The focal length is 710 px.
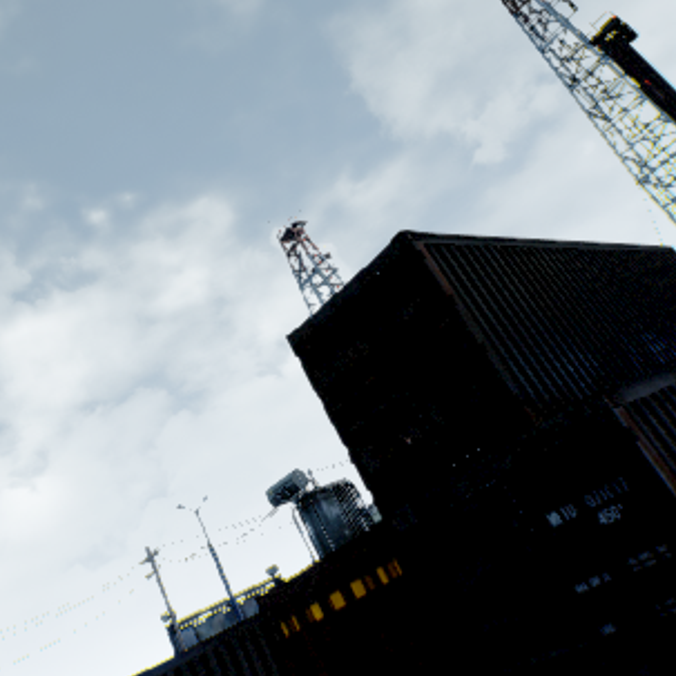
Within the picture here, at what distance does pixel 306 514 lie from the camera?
1182 inches

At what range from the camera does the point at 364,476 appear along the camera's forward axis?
10.2 m

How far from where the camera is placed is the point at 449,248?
1026 centimetres

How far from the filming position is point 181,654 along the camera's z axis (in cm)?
1284

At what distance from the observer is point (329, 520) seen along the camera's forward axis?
2989cm

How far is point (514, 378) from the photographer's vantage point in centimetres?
905

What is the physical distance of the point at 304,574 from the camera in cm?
900
